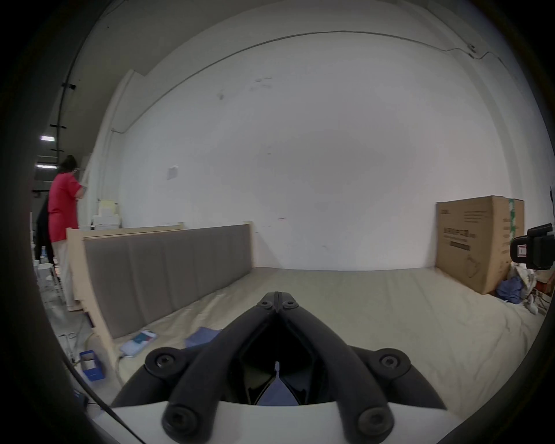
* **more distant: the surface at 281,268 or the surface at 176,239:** surface at 281,268
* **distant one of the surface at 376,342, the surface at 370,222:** surface at 370,222
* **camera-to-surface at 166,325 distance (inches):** 18
